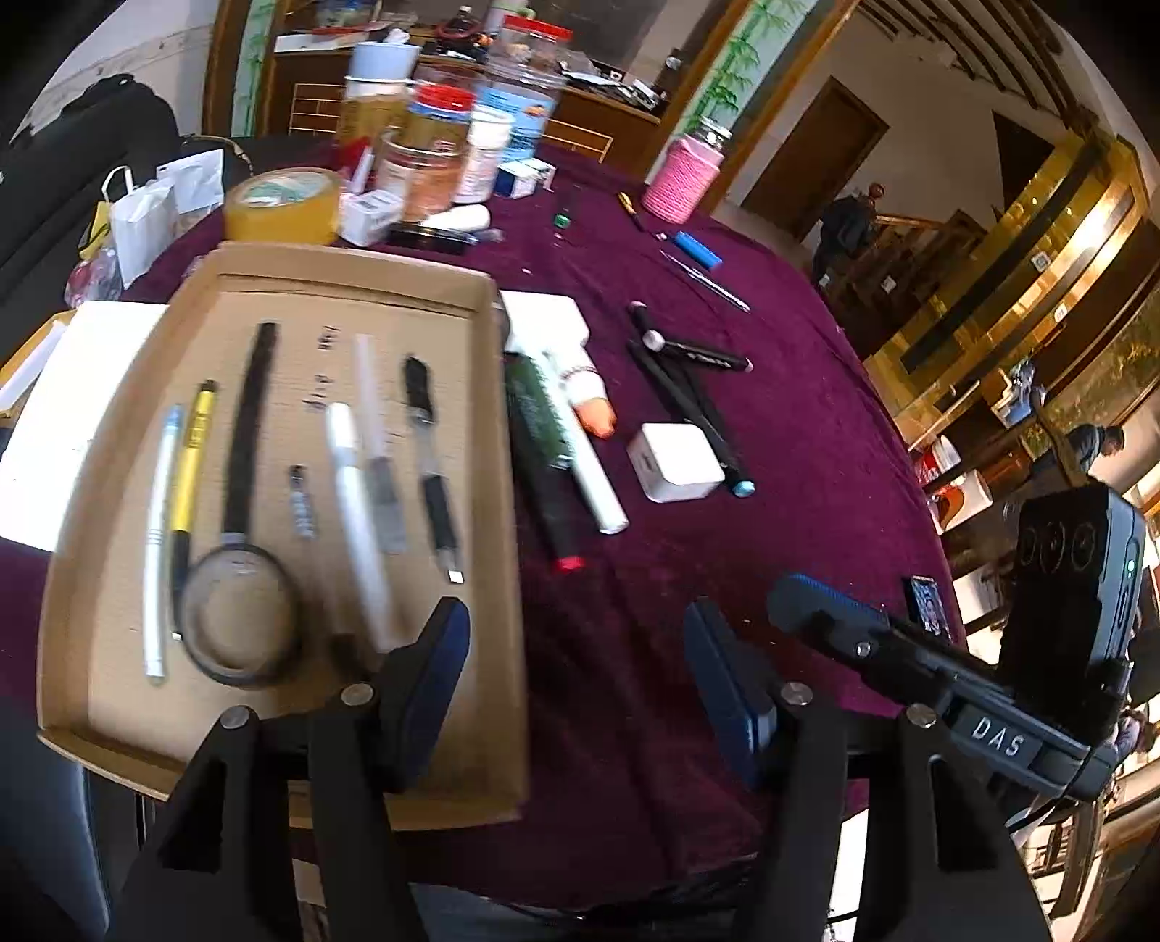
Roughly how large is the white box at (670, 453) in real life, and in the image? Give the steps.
Physical size ≈ 5.4 cm
Opposite edges: (657, 423), (691, 498)
Apparent size = √((691 − 657)² + (498 − 423)²) = 82 px
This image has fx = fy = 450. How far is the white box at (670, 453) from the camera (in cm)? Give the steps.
Depth = focal length × physical size ÷ apparent size = 450 × 5.4 ÷ 82 = 29.6 cm
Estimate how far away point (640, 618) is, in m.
0.23
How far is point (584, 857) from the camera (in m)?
0.15
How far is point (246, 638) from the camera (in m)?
0.14
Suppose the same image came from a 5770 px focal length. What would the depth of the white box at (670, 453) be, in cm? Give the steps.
Depth = focal length × physical size ÷ apparent size = 5770 × 5.4 ÷ 82 = 380.0 cm
